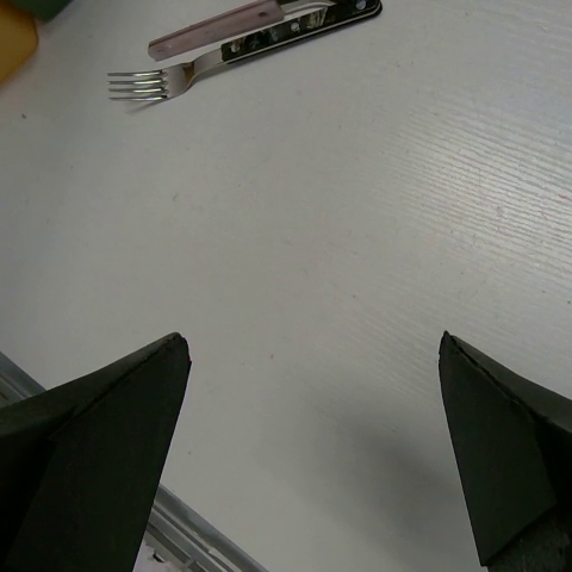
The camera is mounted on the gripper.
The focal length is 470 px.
### Please estimate the fingertips' distance from the silver fork @ <163, 84>. (Unit: mm) No need to be exact. Leave out the unit.
304

